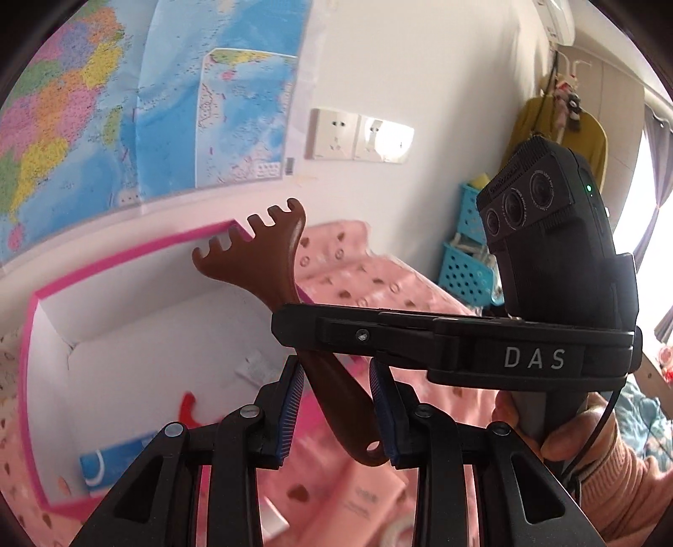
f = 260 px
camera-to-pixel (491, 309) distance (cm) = 82.0
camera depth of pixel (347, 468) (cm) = 20.8
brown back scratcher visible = yes
